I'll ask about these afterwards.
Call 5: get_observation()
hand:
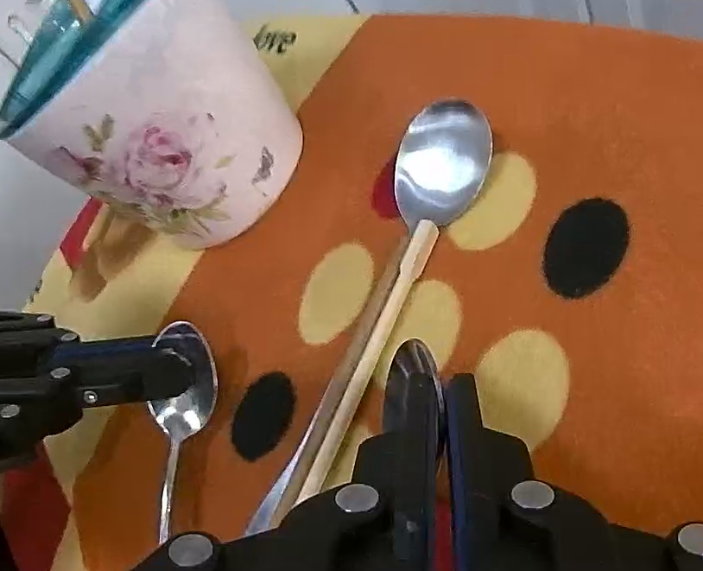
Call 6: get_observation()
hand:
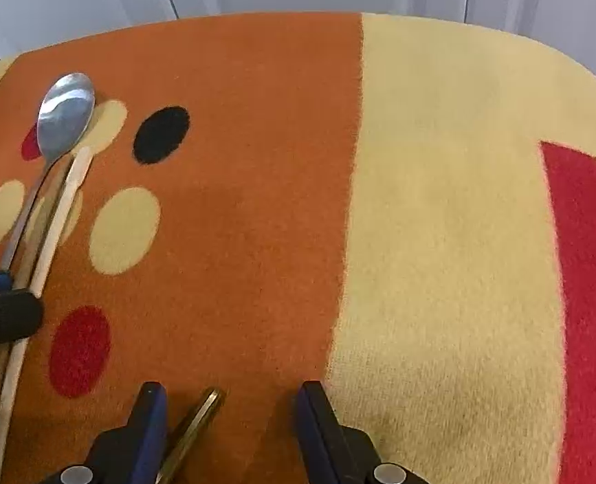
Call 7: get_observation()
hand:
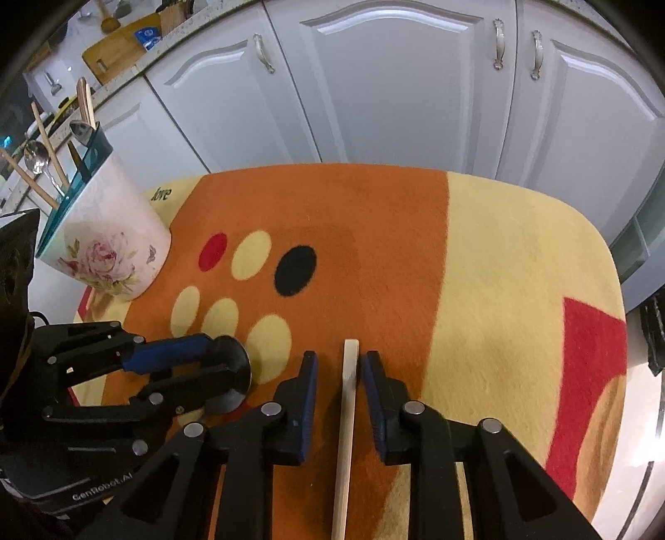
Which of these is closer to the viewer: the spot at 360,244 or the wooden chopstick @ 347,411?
The wooden chopstick @ 347,411.

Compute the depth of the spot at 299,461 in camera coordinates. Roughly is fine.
66 millimetres.

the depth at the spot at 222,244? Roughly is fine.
191 millimetres.

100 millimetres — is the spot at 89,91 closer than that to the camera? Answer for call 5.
No.

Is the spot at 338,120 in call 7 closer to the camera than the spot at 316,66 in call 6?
No.

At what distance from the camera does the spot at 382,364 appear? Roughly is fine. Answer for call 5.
177 millimetres.

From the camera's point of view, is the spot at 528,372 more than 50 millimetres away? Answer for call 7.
Yes.

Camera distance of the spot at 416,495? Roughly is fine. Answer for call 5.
82 millimetres.

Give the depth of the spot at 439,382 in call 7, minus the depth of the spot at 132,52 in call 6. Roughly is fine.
-117 millimetres.

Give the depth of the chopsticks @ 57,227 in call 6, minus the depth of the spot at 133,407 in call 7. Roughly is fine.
89 millimetres.

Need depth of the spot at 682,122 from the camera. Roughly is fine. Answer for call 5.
155 millimetres.

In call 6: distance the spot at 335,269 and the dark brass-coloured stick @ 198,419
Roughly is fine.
67 millimetres.

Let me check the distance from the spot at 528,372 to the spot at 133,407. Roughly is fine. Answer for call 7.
194 millimetres.

